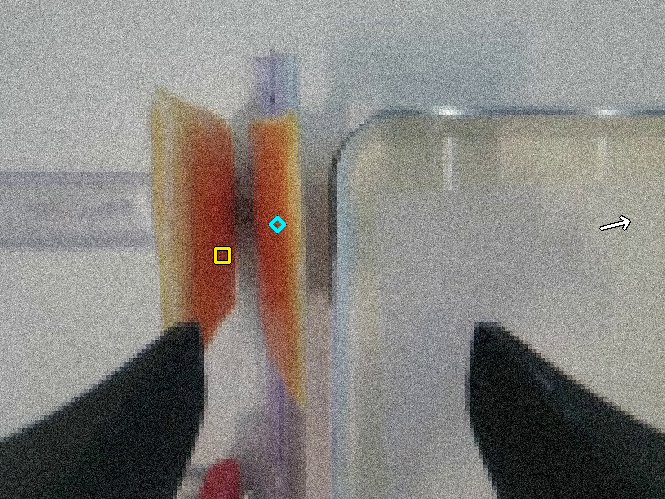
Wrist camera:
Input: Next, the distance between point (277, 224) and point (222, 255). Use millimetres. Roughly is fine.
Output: 50
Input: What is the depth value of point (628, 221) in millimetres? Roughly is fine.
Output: 241
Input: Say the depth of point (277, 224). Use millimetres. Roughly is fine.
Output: 160
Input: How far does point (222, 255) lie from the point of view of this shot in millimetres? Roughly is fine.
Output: 201
